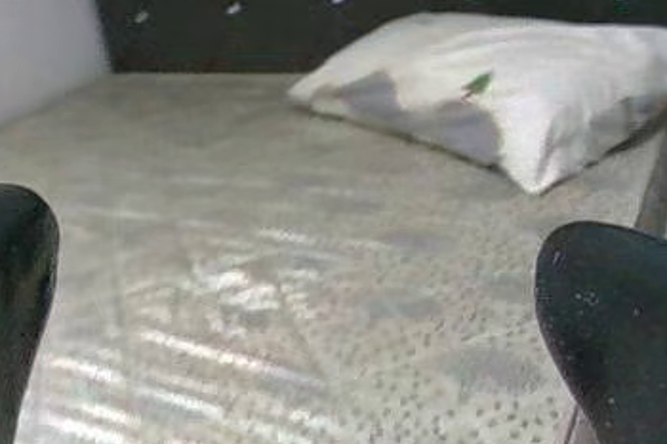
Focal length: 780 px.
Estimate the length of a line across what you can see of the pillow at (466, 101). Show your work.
True size ≈ 63.7 cm
Edge pixels: (290, 90), (655, 114)
Apparent size = √((655 - 290)² + (114 - 90)²) = 366 px
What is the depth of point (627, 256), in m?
0.09
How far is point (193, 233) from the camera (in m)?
1.08
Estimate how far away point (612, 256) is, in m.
0.09
